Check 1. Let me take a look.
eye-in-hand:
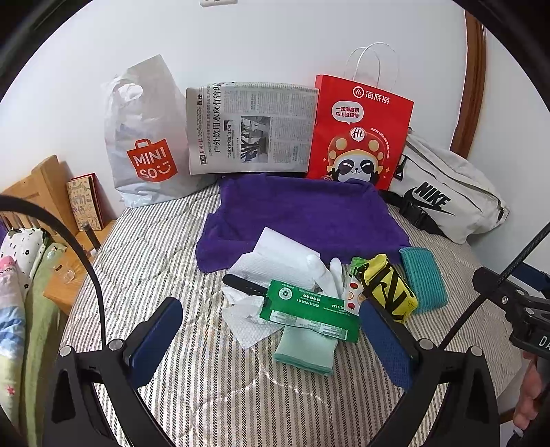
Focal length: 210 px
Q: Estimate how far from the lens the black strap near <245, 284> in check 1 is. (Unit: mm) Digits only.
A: 284
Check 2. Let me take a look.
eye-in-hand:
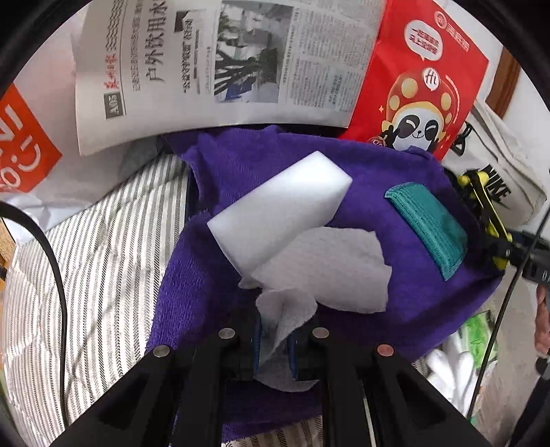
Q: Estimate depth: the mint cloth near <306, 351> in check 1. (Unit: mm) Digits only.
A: 219
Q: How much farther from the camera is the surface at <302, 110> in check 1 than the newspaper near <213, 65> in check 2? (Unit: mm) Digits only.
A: 250
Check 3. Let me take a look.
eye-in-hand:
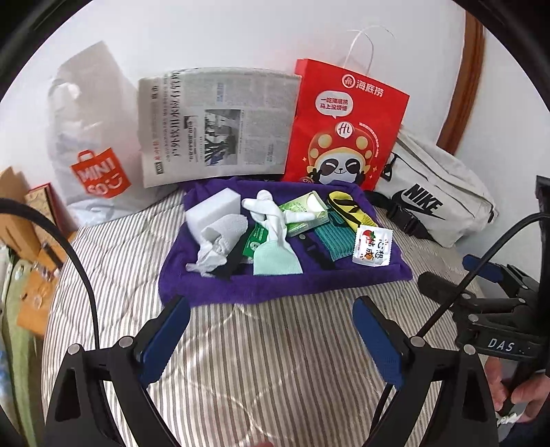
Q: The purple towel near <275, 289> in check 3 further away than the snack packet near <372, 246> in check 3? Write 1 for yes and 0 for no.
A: 0
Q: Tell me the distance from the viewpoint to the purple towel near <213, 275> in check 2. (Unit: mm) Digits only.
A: 103
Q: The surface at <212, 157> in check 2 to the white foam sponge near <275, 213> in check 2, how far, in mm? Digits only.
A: 97
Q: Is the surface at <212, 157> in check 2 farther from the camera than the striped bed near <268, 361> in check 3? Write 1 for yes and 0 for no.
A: 0
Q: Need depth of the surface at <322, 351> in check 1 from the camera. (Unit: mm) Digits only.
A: 220
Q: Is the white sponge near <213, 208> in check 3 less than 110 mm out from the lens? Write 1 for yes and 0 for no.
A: 0
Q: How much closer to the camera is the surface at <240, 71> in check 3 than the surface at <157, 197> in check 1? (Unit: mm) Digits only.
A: 162
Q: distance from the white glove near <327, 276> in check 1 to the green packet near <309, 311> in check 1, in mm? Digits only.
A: 49
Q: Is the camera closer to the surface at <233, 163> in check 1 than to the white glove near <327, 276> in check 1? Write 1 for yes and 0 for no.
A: 0
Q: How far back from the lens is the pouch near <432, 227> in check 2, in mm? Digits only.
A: 172
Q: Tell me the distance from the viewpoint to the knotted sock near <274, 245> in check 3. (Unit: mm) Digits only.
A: 291
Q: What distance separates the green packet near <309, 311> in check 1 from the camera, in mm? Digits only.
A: 244
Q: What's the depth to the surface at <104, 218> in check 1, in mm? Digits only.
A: 616
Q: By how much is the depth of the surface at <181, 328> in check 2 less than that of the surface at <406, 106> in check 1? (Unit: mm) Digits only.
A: 255
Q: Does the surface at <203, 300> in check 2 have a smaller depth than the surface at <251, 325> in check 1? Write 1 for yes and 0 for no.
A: 1
